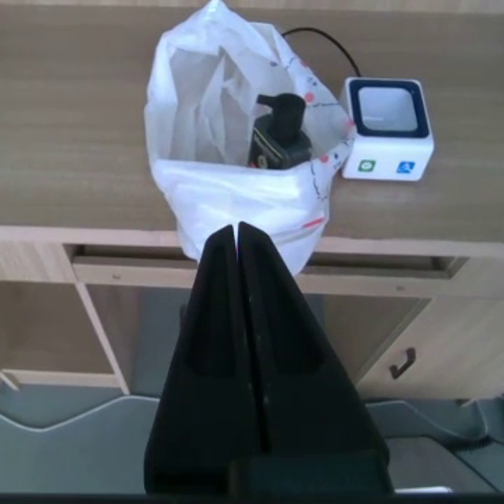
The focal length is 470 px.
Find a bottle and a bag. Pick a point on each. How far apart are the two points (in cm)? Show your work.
Bottle: pixel (282, 144), depth ≈ 47.5 cm
Bag: pixel (226, 62), depth ≈ 64.4 cm
Gap across the image ≈ 16.2 cm
Depth gap = 64.4 - 47.5 = 16.9 cm
Distance = √(gap across the image² + depth gap²) = √(16.2² + 16.9²) = 23.4 cm
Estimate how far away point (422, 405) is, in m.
1.141
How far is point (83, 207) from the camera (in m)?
0.557
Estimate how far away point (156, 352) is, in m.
1.239
